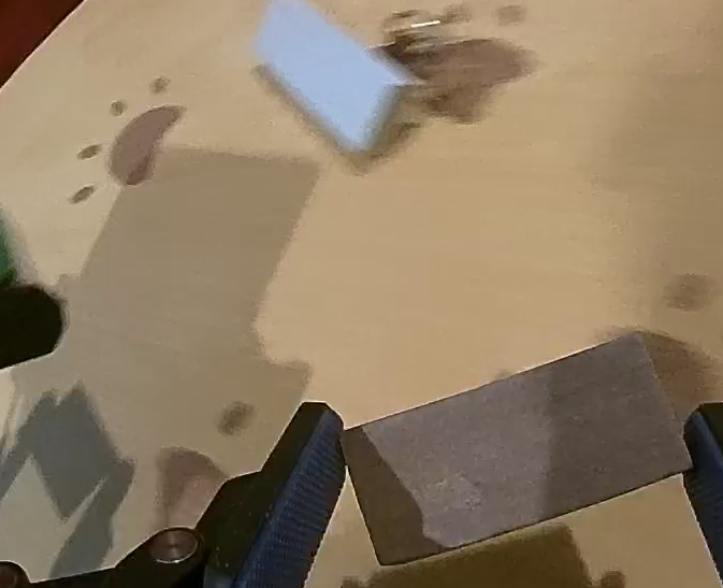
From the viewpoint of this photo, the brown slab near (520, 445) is 10.7cm away.
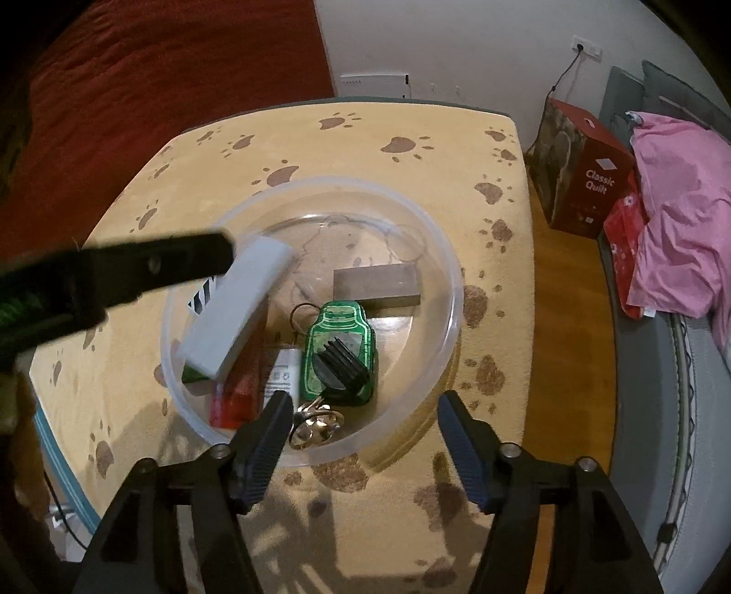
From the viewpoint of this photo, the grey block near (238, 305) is 14.0cm away.
